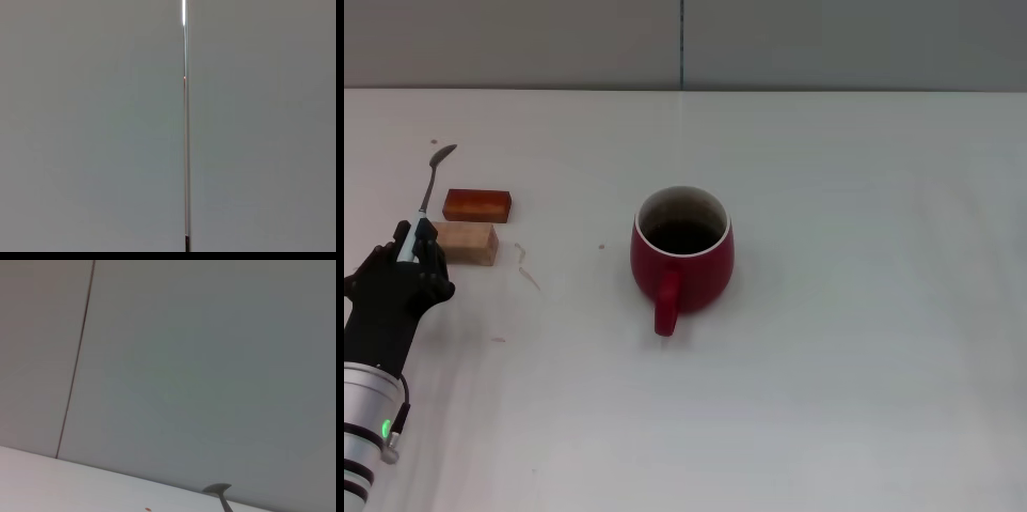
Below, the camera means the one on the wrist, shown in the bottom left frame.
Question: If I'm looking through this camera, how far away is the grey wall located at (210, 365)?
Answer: 42.9 cm.

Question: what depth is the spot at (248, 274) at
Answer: 41.2 cm.

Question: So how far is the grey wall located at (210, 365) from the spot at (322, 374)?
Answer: 15.0 cm.

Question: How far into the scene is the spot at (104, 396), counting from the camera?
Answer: 43.5 cm.

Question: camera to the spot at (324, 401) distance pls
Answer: 43.6 cm.

